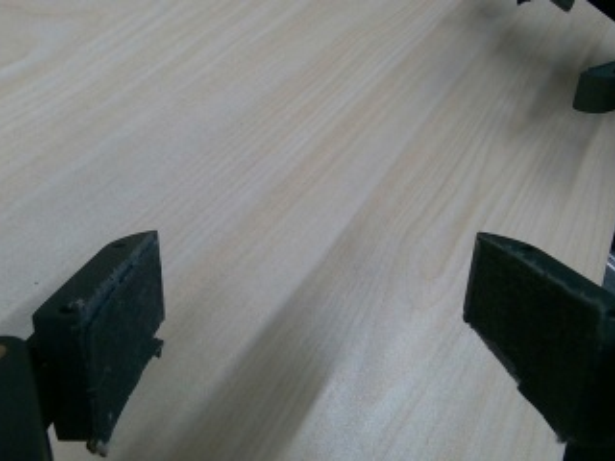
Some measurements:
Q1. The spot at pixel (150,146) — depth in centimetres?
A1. approximately 14.2 cm

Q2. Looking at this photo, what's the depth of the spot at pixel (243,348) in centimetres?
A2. approximately 12.3 cm

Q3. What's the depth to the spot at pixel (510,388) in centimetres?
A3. approximately 15.3 cm

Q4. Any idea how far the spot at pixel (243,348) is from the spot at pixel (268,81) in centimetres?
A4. approximately 11.2 cm

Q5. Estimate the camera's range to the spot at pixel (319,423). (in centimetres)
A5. approximately 12.2 cm

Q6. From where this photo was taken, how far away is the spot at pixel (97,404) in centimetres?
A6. approximately 6.4 cm

